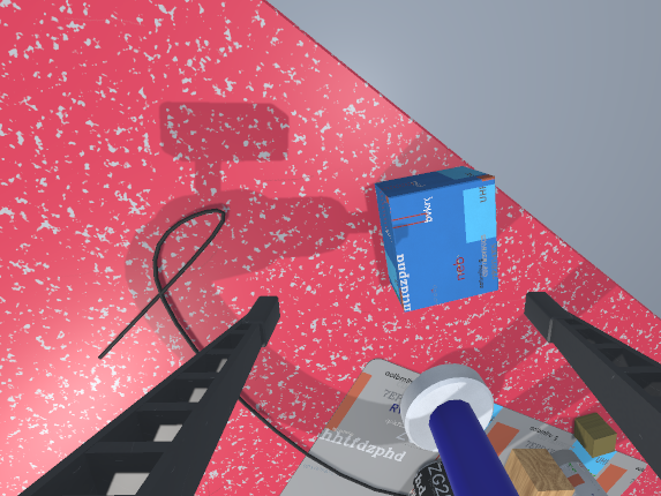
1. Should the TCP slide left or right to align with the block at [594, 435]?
right
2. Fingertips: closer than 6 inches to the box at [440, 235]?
yes
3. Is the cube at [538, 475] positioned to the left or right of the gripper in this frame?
right
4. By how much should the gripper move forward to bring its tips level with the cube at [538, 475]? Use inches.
6
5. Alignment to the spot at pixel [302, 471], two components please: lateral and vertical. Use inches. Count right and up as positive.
[-3, -11]
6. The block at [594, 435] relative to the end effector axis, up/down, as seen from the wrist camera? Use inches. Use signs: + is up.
-10
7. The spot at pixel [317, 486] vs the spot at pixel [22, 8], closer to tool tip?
spot at pixel [22, 8]
